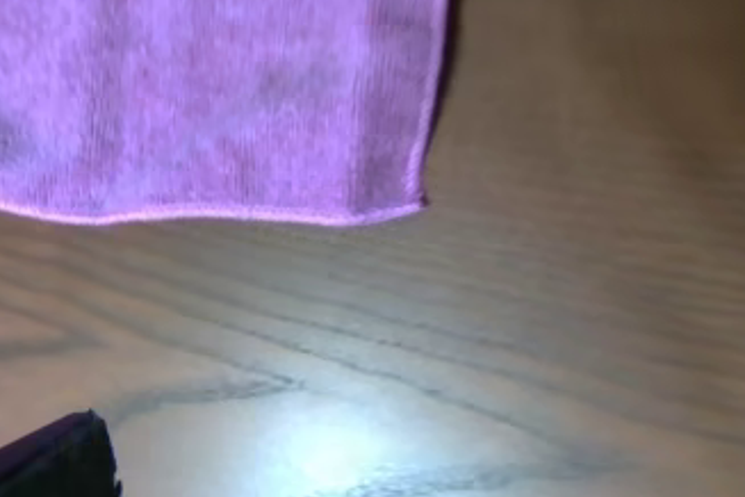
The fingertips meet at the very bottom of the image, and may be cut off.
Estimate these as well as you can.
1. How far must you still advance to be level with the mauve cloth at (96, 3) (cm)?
~20.9cm
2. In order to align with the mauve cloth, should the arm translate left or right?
Left
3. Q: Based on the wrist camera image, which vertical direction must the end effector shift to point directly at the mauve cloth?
Up
